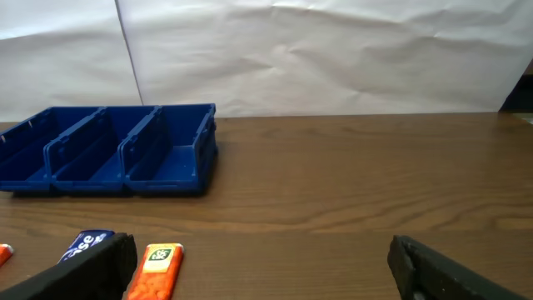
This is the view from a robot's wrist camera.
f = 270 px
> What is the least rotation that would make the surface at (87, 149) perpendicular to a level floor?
0°
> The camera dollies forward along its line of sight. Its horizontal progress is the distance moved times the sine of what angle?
60°
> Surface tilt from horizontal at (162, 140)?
90°
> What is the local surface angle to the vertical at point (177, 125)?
2°
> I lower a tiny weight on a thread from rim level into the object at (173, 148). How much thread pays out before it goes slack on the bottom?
8.0 cm
